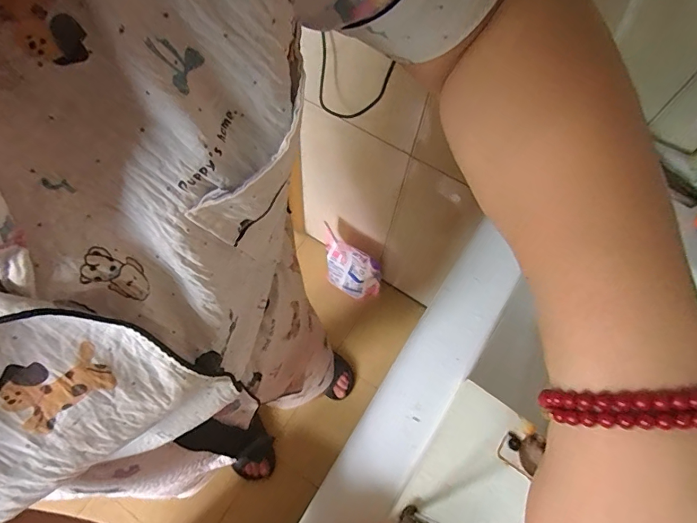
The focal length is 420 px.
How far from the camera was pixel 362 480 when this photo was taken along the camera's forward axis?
35.9 centimetres

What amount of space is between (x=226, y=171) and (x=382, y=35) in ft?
0.321

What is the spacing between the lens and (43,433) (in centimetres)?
17.9

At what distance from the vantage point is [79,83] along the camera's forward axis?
0.149 meters

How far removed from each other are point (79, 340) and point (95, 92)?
0.351ft

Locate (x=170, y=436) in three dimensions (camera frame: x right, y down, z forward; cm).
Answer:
(-11.6, 11.4, 27.2)

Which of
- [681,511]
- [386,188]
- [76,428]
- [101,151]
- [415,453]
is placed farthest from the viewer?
[386,188]

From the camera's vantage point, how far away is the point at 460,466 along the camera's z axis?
338 millimetres

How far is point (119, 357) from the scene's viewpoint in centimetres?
19.4

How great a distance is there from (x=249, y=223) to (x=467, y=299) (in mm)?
286

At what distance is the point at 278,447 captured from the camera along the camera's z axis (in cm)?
110.0

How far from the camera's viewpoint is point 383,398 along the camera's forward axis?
388mm

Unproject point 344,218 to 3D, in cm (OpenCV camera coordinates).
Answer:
(-1.1, -12.2, 118.8)

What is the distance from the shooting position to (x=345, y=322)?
1270 mm

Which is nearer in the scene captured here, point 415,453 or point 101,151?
point 101,151

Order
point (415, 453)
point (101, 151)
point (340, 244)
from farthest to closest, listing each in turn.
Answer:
point (340, 244) > point (415, 453) > point (101, 151)

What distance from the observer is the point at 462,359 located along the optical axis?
1.259ft

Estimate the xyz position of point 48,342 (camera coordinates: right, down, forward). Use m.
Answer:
(-0.131, 0.035, 0.182)

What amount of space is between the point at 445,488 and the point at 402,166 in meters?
0.669

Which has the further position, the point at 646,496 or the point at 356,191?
the point at 356,191

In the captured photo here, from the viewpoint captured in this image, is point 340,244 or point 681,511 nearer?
point 681,511

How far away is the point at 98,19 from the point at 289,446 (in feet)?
3.701

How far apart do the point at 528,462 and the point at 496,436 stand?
0.038 meters
